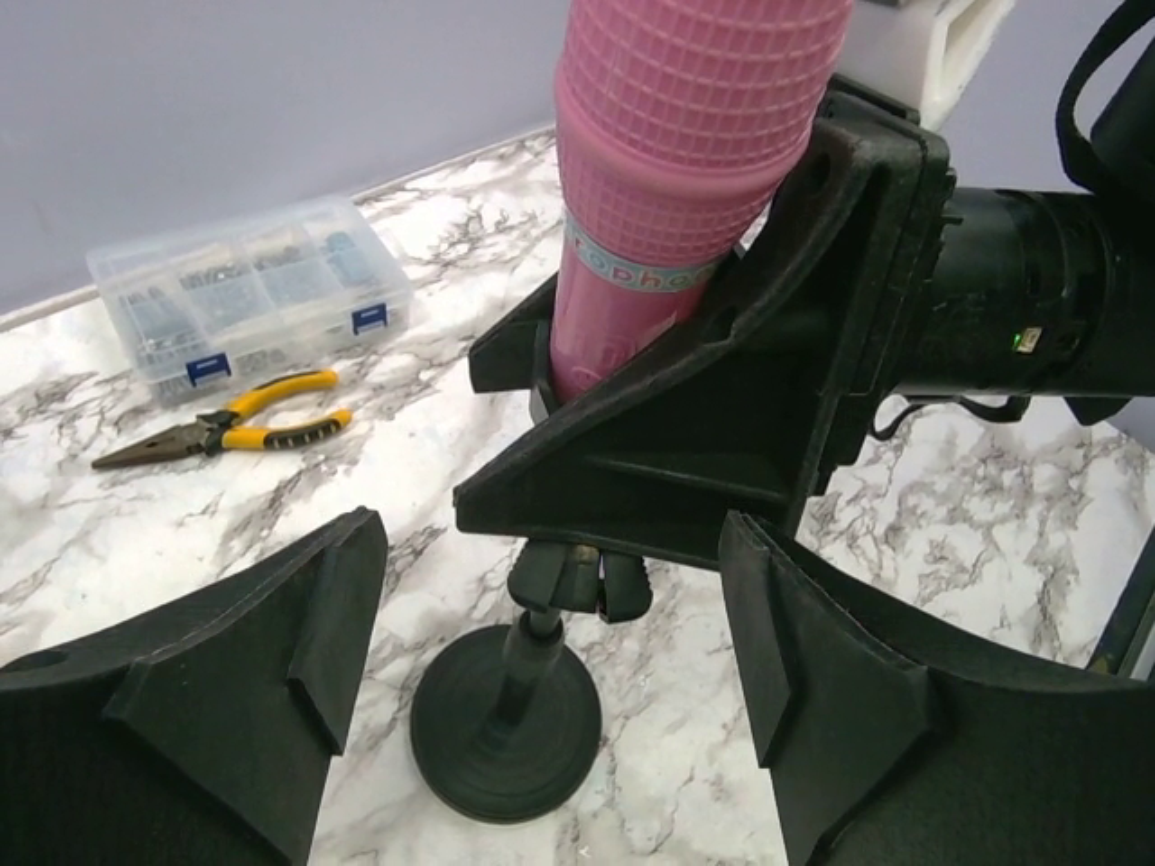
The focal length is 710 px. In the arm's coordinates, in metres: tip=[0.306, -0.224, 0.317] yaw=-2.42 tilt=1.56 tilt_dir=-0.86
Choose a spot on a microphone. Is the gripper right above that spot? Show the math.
Microphone: pixel (683, 98)
Going straight down, the gripper lands at: (475, 822)
Gap right in the picture ≈ 0.008 m
Gap up in the picture ≈ 0.027 m
Picture right, in the arm's axes = (cos(yaw), sin(yaw)) = (cos(-2.42), sin(-2.42)) = (-0.751, -0.661)
Picture up, in the arm's axes = (-sin(yaw), cos(yaw)) = (0.661, -0.751)
Move = gap right * picture right + gap up * picture up = 0.008 * (-0.751, -0.661) + 0.027 * (0.661, -0.751) = (0.012, -0.026) m
Target = tip + move = (0.306, -0.224) + (0.012, -0.026) = (0.318, -0.250) m
Length of the move = sqrt(0.012^2 + (-0.026)^2) = 0.029 m
Lined up (within 0.02 m)? 0.029 >= 0.02, so no
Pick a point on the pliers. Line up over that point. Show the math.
Pliers: pixel (219, 432)
Going straight down, the gripper lands at: (475, 822)
Gap right in the picture ≈ -0.194 m
Gap up in the picture ≈ 0.228 m
Picture right, in the arm's axes = (cos(yaw), sin(yaw)) = (cos(-2.42), sin(-2.42)) = (-0.751, -0.661)
Picture up, in the arm's axes = (-sin(yaw), cos(yaw)) = (0.661, -0.751)
Move = gap right * picture right + gap up * picture up = -0.194 * (-0.751, -0.661) + 0.228 * (0.661, -0.751) = (0.296, -0.043) m
Target = tip + move = (0.306, -0.224) + (0.296, -0.043) = (0.602, -0.267) m
Length of the move = sqrt(0.296^2 + (-0.043)^2) = 0.299 m
Lined up before the move (within 0.02 m)? 0.299 >= 0.02, so no
